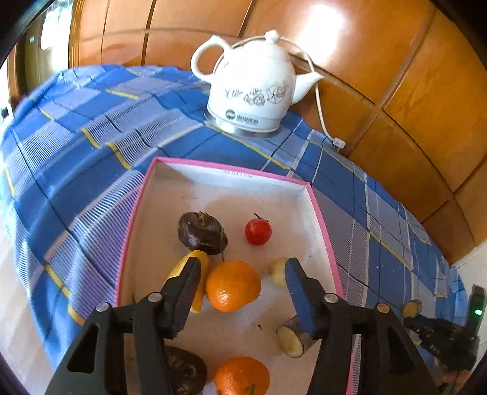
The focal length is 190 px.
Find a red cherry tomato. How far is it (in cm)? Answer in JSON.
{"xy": [258, 232], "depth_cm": 17.2}
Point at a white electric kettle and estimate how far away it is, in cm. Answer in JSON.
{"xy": [254, 91], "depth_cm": 23.8}
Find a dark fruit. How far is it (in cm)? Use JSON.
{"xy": [202, 233], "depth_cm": 14.0}
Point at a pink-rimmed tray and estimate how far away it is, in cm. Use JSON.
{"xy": [231, 170], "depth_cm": 20.0}
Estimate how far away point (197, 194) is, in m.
0.198
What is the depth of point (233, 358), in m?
0.101
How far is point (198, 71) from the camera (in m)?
0.265
